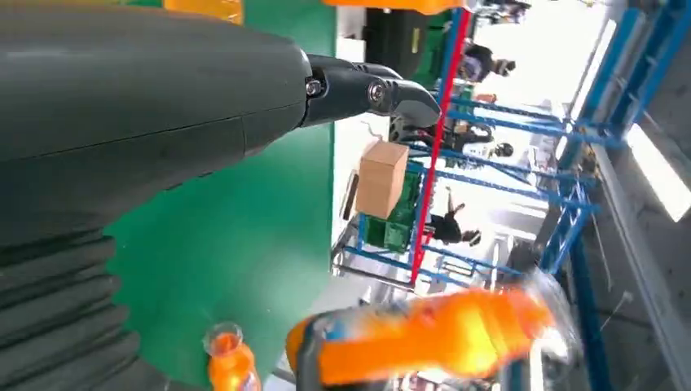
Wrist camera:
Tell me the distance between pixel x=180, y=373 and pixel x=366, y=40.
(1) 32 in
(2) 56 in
1
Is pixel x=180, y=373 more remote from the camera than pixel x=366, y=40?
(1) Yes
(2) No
2
